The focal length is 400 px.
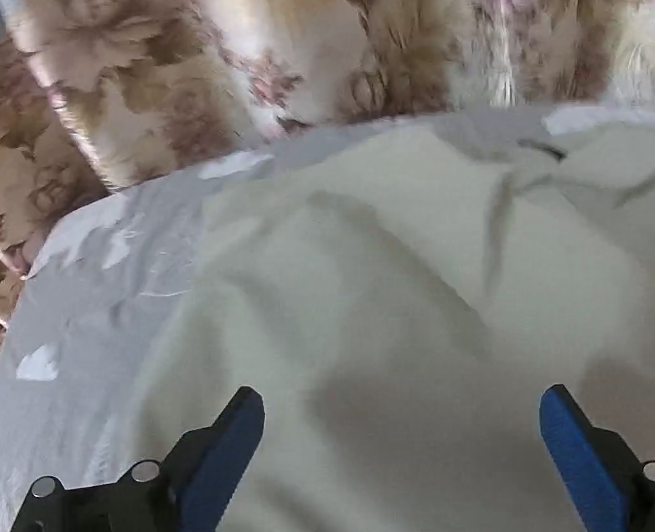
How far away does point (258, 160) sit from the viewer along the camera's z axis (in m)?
0.362

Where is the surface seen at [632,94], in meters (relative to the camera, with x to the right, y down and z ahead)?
(0.370, -0.228, 0.360)

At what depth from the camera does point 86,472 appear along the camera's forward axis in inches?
8.41

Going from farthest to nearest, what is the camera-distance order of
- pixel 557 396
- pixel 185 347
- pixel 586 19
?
pixel 586 19 → pixel 185 347 → pixel 557 396

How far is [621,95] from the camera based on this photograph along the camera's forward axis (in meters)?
0.373

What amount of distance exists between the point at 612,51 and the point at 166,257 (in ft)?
1.767

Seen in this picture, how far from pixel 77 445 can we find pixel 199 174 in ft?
0.886

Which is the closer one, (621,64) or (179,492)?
(179,492)

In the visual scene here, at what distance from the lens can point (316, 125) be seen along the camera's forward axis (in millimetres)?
369

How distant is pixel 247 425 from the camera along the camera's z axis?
0.104 m

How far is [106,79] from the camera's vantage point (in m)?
0.341

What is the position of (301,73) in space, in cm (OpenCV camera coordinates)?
(-2.8, -17.0, 32.6)

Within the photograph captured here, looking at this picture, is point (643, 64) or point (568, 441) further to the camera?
point (643, 64)

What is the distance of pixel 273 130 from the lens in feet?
1.252

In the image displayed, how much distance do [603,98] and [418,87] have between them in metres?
0.250

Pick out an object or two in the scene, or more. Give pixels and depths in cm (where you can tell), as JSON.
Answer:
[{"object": "floral curtain", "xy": [270, 2], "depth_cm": 27.1}, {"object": "grey printed bed sheet", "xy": [95, 293], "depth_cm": 32.0}, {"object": "large cream-white garment", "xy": [464, 261]}]

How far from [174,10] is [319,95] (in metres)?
0.204

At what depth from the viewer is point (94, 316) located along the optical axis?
301 millimetres
